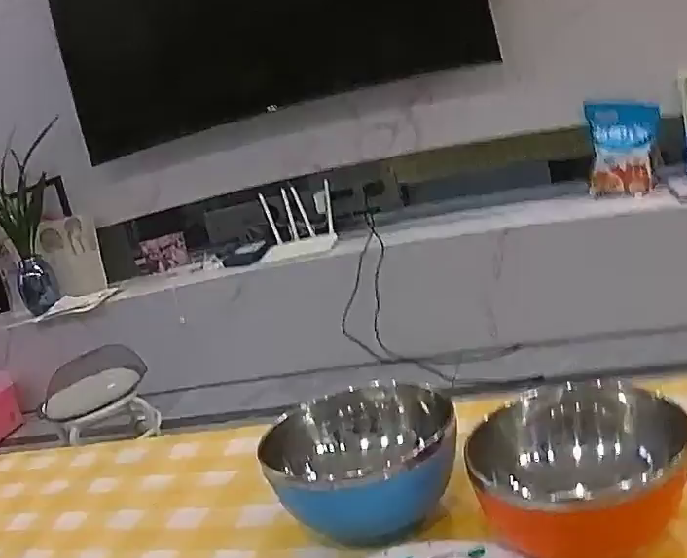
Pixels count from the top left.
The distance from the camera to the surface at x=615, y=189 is 1.6 metres.
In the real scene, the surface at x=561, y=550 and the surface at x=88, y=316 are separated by 1.8 metres, point to point.
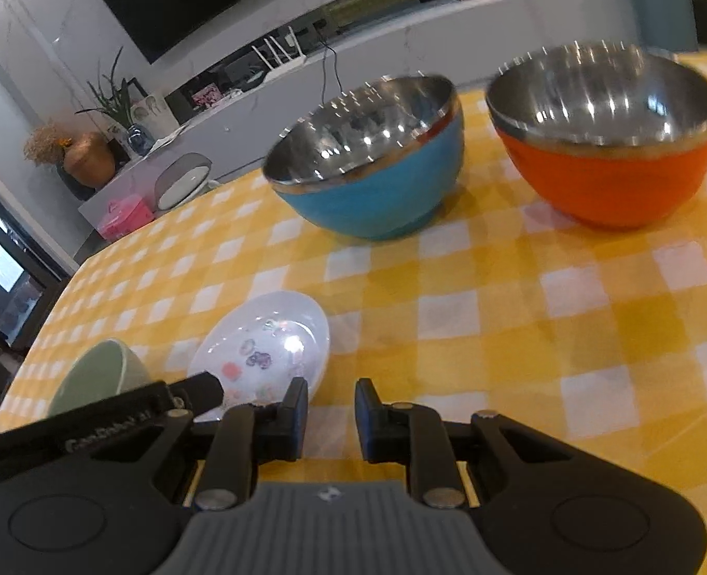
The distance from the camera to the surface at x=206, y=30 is 1.3 metres.
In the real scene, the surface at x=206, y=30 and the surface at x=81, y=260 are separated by 1.6 metres, point to point.
